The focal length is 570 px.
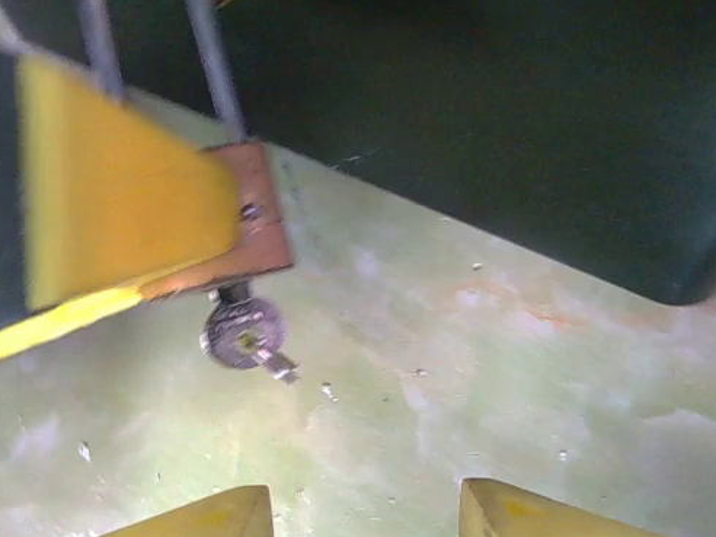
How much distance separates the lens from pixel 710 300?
15.1 cm

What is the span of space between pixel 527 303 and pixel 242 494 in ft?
0.34

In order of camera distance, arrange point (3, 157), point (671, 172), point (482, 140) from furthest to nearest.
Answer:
point (482, 140), point (671, 172), point (3, 157)

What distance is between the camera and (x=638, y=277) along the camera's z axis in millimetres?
145

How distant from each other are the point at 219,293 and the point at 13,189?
0.04 metres

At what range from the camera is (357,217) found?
0.18 meters

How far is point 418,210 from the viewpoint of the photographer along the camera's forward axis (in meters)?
0.18

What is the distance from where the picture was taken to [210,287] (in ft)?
0.34

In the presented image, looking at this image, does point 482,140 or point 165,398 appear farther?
point 165,398

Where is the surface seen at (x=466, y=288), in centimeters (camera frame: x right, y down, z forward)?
(3.1, 0.6, 16.4)

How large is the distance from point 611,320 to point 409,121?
7.6 cm

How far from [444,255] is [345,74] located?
0.197 ft

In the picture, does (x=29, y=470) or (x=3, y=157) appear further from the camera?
(x=29, y=470)

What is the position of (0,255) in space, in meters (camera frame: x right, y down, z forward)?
(-0.047, -0.002, 0.073)

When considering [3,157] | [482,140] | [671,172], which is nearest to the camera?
[3,157]

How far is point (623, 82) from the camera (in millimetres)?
102

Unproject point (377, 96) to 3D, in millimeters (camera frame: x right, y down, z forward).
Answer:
(5, -42, 140)

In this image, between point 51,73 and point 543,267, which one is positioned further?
point 543,267

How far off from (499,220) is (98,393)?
0.13 metres

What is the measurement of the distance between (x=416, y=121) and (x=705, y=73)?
0.206 feet

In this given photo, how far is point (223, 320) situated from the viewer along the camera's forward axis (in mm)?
108

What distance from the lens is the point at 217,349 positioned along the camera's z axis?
0.11m

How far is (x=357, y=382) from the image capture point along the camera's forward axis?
158 millimetres
